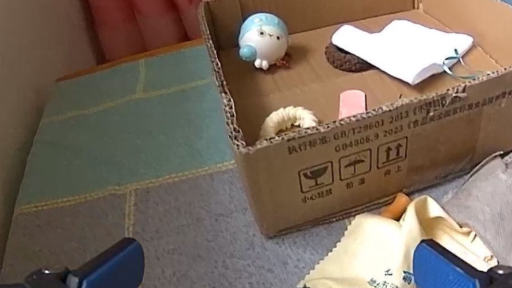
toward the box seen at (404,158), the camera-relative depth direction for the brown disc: closer
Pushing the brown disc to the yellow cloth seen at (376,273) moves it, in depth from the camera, closer
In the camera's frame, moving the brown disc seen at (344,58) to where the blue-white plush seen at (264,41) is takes 7.1cm to the left, 1.5cm up and 0.1cm forward.
